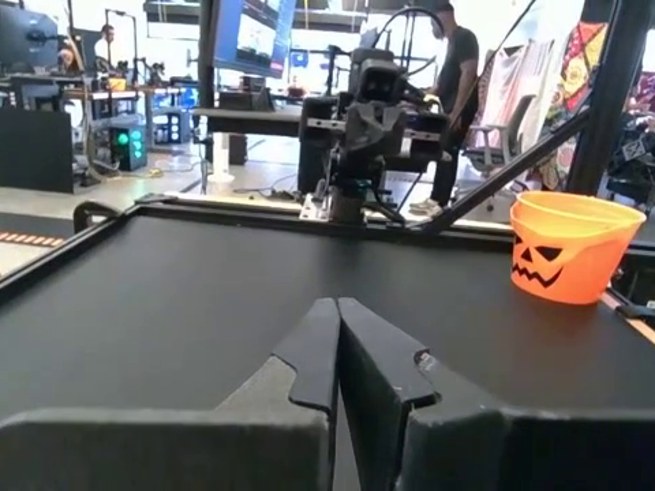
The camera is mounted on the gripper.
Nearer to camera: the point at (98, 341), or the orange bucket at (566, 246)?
the point at (98, 341)
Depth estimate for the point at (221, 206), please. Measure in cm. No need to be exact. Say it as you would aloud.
eighty-two centimetres
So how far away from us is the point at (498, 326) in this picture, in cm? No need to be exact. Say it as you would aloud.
fifty-one centimetres
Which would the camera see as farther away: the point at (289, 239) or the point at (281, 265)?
the point at (289, 239)
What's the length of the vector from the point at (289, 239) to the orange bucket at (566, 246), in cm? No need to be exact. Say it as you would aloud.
thirty-nine centimetres
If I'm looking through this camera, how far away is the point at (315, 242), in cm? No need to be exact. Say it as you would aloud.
seventy-one centimetres
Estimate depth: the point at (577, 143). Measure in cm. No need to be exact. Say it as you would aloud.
seventy-two centimetres
